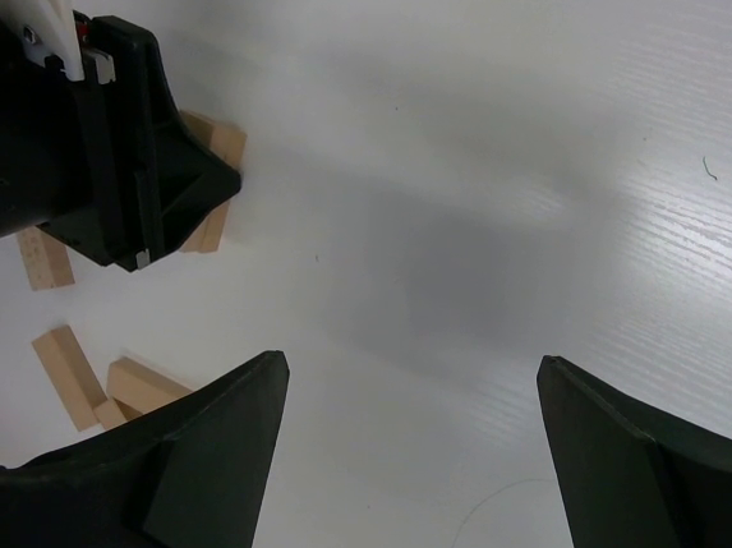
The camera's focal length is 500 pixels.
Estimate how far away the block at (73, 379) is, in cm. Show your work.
Real span ~ 7.3 cm
Endpoints: (49, 333), (96, 423)
Apparent span = sqrt((96 - 49)**2 + (423 - 333)**2) = 102 px
Distance from the camera = focal length * real span / apparent span = 500 * 7.3 / 102 = 35.8 cm
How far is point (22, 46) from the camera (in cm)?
16.8
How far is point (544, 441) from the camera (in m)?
0.271
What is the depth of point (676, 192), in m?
0.227
